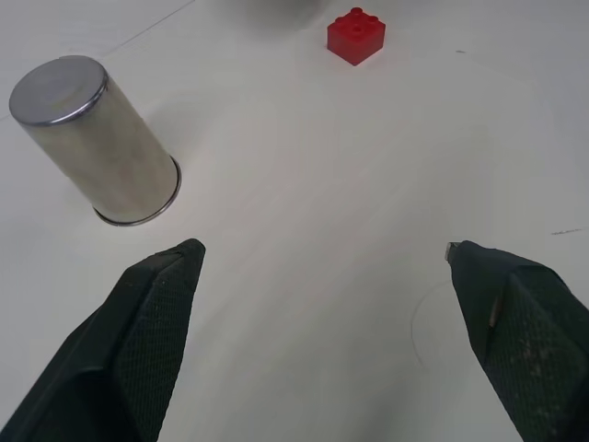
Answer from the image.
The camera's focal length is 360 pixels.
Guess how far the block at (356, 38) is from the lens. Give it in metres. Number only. 0.261
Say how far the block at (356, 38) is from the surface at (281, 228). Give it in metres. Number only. 0.153
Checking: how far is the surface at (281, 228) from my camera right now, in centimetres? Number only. 21.7
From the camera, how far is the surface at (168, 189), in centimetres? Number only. 22.9
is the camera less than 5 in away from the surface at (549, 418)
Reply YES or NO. YES.
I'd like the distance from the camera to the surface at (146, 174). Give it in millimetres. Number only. 208
